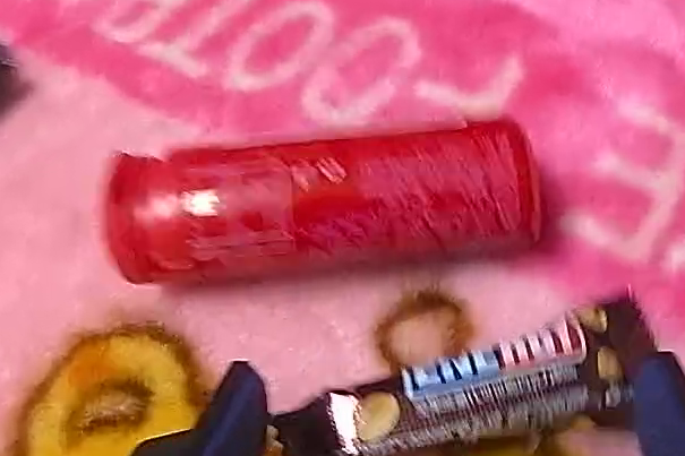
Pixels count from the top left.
Suppose the red tube at (317, 201) and the brown candy bar wrapper at (477, 393) switched positions. On which side of the red tube at (317, 201) would the brown candy bar wrapper at (477, 393) then be, left or right? Left
If I poke the brown candy bar wrapper at (477, 393) on its right side, will it slide toward the centre of the photo? Yes
